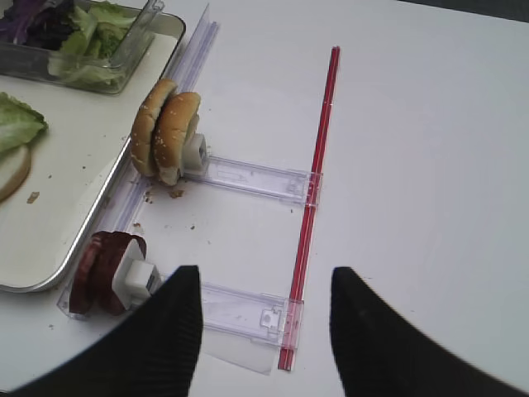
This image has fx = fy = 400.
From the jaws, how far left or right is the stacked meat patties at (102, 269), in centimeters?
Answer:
Left: 11.4 cm
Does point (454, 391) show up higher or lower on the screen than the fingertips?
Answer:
Lower
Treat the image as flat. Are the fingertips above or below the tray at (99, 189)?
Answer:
Below
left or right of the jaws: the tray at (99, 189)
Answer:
Left
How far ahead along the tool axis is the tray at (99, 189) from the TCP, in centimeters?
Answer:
Approximately 25.6 cm
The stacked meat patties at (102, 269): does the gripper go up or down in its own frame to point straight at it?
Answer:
Down
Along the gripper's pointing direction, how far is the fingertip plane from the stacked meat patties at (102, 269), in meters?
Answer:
Approximately 0.145 m
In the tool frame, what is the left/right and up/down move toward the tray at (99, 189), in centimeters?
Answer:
Left: 15.6 cm, then down: 7.0 cm
